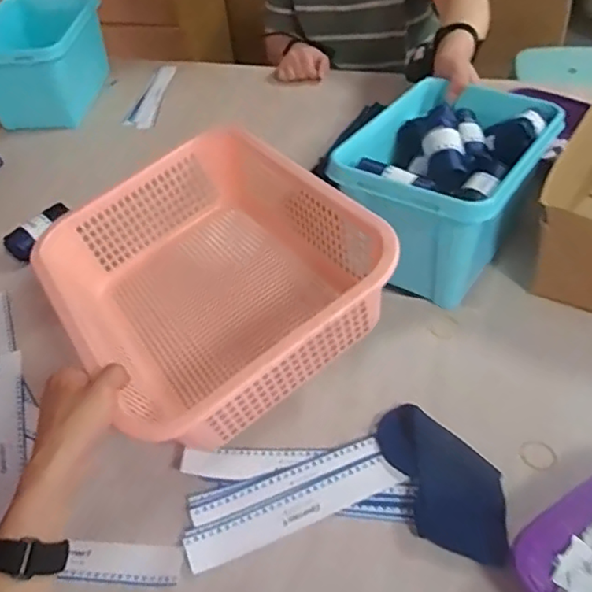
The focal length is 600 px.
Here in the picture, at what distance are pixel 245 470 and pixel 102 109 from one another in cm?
88.2

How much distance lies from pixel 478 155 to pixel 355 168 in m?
0.165

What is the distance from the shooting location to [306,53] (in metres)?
1.166

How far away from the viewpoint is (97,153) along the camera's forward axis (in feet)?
3.482

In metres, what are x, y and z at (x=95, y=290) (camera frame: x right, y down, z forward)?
(-0.251, -0.007, 0.749)

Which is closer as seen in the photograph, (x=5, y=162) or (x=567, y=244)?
(x=567, y=244)

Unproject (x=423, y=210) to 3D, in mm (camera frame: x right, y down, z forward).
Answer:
(134, -90, 632)

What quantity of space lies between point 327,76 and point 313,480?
874 millimetres

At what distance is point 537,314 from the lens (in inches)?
28.42

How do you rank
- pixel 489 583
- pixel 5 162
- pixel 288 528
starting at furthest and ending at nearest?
pixel 5 162 > pixel 288 528 > pixel 489 583

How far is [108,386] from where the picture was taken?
506 mm

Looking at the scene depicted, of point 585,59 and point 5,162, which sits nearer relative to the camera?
point 5,162

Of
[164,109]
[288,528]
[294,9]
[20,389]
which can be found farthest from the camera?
[294,9]

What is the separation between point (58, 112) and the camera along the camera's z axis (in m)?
1.146

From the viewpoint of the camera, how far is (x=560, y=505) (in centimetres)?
51.7

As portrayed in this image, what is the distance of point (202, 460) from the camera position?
1.953 feet

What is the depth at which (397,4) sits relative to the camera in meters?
1.241

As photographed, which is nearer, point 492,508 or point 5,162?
point 492,508

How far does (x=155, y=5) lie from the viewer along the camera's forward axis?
2358 millimetres

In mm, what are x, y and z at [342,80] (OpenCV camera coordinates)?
(92, -430, 1194)

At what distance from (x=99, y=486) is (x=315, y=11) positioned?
1.133 m

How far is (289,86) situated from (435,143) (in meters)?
0.571

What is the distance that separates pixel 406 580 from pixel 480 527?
3.23 inches
